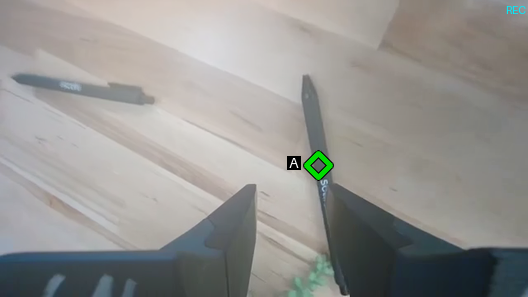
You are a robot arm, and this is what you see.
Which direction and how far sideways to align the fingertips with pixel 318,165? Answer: Right by 1.9 cm
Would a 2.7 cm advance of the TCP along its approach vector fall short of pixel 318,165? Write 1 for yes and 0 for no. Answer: 1
